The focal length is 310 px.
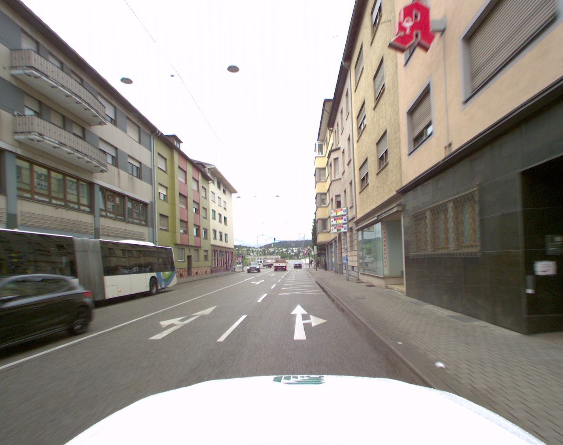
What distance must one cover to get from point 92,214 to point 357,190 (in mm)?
17027

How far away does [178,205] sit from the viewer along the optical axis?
3454 cm

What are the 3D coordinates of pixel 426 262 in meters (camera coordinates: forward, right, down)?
(9.28, 4.43, 1.20)

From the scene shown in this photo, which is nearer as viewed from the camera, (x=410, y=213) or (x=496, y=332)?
(x=496, y=332)

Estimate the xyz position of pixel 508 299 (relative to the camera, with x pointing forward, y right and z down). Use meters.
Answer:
(5.55, 4.26, 1.43)

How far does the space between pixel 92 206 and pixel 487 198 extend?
2176 cm

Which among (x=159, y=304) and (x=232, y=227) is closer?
(x=159, y=304)

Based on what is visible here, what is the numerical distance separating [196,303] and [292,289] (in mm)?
6332

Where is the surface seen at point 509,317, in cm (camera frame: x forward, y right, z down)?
(547, 424, 174)

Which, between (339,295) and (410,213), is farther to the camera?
(339,295)

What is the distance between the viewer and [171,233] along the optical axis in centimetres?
3284

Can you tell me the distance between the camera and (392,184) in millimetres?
12784

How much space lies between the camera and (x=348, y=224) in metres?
23.5

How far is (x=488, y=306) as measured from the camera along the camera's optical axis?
6.15m

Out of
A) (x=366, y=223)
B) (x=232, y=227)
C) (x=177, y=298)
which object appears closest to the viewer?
(x=177, y=298)

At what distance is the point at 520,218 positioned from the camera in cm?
532

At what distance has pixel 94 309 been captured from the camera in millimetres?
7521

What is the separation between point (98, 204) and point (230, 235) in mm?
40644

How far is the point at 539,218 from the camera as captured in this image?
5.29 metres

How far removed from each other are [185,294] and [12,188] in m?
9.03

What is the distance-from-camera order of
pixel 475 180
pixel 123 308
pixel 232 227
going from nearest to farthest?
pixel 475 180, pixel 123 308, pixel 232 227

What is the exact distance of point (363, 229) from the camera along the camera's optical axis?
18.0 m

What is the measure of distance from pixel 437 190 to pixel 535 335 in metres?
4.43
